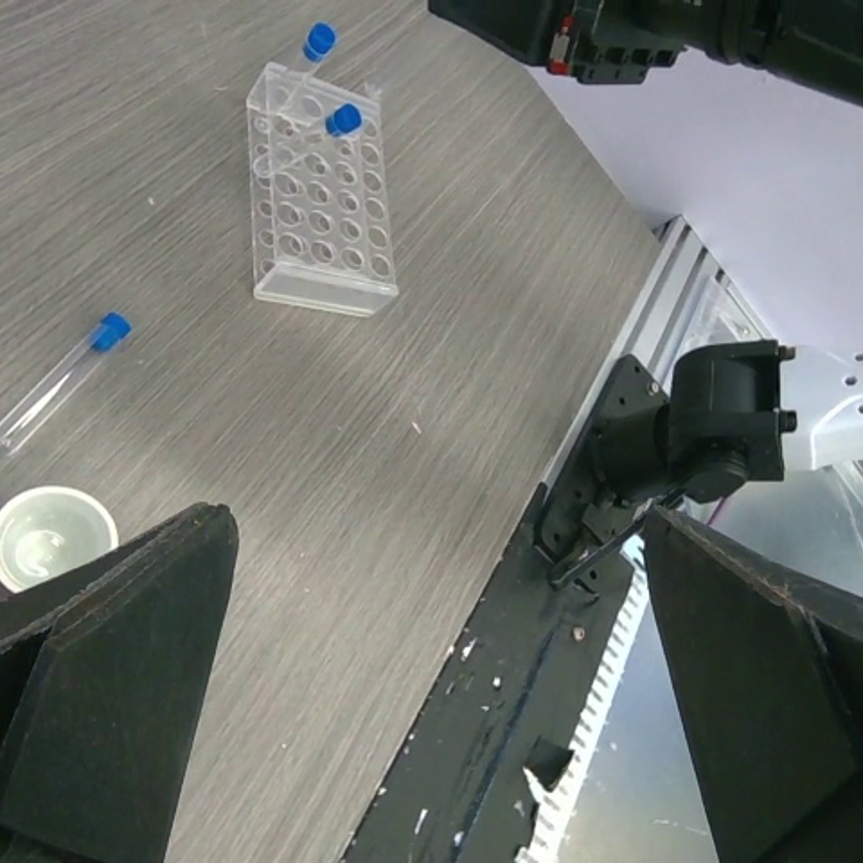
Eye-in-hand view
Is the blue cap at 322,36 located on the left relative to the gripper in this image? Yes
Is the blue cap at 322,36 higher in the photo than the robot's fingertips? Yes
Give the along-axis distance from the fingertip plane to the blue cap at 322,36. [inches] 12.0 in
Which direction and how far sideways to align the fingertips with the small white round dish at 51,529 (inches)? Left 6.3 in
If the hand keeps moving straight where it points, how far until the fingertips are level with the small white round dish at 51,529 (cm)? 7.3 cm
